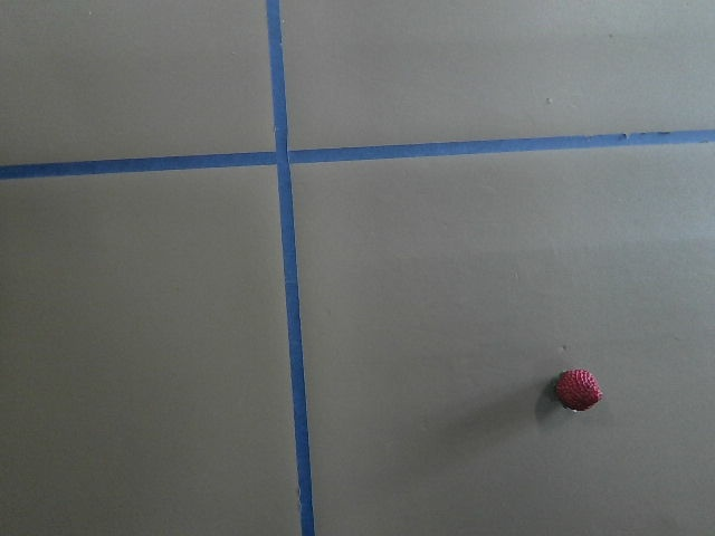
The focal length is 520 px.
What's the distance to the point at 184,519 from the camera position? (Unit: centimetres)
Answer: 38.0
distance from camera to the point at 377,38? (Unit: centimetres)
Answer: 38.7
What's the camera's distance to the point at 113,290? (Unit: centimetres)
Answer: 37.7
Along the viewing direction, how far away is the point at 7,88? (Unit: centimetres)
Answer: 37.1
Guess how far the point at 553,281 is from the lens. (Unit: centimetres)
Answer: 39.7
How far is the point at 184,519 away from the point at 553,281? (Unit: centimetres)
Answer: 32.7
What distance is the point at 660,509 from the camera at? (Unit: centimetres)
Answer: 40.4
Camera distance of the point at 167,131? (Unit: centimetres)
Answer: 37.8
